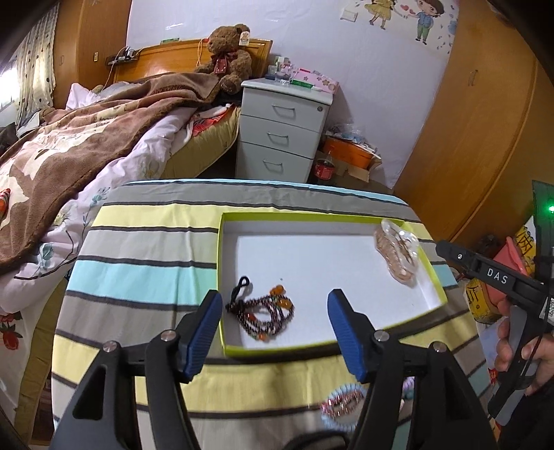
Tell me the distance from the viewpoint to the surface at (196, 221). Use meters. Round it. Its depth is about 0.26 m.
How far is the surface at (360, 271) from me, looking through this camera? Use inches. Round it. The camera is 10 in from the surface at (360, 271).
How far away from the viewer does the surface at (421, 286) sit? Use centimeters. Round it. Depth: 25 cm.
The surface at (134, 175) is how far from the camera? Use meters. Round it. Depth: 0.42 m.
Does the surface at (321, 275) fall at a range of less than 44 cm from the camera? yes
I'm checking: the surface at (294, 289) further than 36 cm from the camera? no
